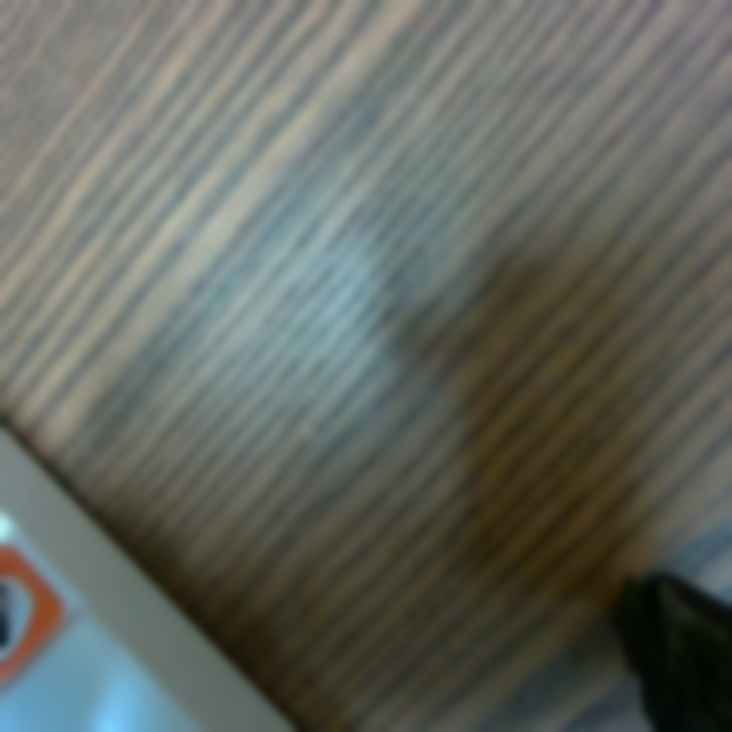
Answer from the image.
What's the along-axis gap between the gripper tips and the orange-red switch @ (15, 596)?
8 mm.
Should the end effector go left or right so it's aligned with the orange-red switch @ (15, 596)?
Left.
